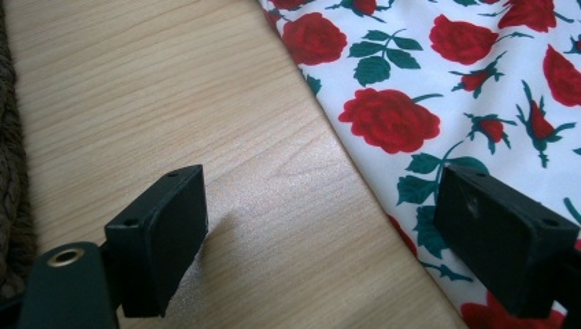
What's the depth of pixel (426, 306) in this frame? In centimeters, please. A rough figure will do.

9 centimeters or so.

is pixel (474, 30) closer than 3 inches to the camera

No

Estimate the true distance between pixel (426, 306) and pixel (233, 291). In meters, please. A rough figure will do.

About 0.06 meters, straight-line.

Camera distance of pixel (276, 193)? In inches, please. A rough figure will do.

About 4 inches.

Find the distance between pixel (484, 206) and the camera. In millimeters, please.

About 71 millimeters.

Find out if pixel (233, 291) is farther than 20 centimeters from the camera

No

